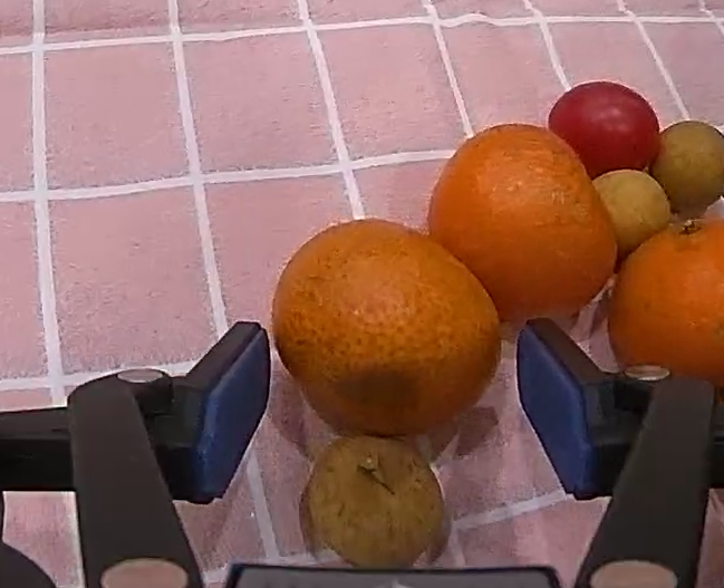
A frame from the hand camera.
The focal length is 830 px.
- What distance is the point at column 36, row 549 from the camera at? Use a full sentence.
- The distance from the camera to the point at column 36, row 549 is 0.158 metres.
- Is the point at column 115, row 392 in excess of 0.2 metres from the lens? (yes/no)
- no
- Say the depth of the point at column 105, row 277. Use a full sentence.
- The depth of the point at column 105, row 277 is 0.187 metres.
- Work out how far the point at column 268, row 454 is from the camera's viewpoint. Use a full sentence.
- Looking through the camera, the point at column 268, row 454 is about 0.178 metres away.
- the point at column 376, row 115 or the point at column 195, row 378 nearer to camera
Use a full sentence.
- Of the point at column 376, row 115 and the point at column 195, row 378, the one in front from the camera's view is the point at column 195, row 378.
